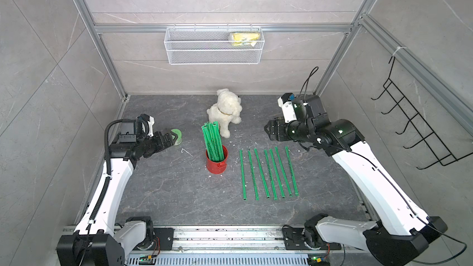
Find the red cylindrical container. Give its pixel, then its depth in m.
(216, 167), 0.850 m
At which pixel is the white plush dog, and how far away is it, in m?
(227, 110), 0.942 m
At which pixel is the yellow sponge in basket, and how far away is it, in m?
(238, 39), 0.870 m
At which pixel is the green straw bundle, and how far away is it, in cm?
(211, 130), 84.3 cm
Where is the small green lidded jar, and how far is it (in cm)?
(177, 131), 100.4 cm
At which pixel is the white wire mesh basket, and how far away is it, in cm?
(241, 45), 90.9 cm
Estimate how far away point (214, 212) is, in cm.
81.3
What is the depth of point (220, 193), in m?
0.861
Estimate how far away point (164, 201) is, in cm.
84.1
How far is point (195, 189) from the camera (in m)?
0.874
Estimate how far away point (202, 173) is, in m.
0.921
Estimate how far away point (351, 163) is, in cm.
42.3
